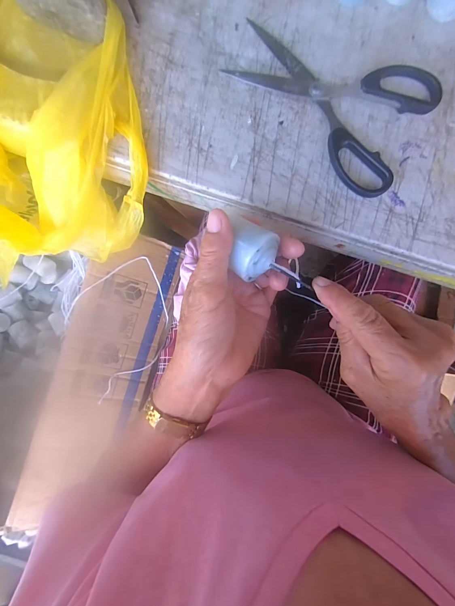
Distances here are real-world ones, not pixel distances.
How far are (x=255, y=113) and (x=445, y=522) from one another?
0.320 meters

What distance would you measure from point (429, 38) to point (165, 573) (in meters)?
0.419

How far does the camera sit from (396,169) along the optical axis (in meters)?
0.239

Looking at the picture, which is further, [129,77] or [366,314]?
[129,77]

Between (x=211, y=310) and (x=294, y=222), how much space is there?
118 millimetres

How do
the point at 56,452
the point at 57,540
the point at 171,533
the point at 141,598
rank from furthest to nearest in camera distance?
the point at 56,452, the point at 57,540, the point at 171,533, the point at 141,598

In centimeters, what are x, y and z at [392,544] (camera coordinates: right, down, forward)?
(9.1, 13.4, 16.0)

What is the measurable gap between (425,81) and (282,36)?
12.0 cm

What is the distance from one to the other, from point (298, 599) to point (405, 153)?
30.2 cm

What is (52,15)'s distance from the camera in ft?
0.677

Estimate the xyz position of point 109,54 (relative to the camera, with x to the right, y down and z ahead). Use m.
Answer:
(-0.087, -0.183, 0.213)

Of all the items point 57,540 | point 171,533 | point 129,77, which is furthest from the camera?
point 129,77

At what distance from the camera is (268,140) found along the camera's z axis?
0.237 metres

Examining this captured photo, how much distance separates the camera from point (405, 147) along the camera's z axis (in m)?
0.238

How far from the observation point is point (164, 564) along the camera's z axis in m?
0.155

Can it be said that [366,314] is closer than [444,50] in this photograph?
Yes

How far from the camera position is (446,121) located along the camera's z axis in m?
0.239

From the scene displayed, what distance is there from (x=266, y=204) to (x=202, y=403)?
0.546 ft

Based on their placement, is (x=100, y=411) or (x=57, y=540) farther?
(x=100, y=411)

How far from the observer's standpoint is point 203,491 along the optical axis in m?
0.189

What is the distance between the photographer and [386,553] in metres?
0.156

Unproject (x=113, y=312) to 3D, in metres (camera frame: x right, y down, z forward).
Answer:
(-0.157, 0.013, 0.399)

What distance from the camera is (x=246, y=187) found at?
0.781 feet
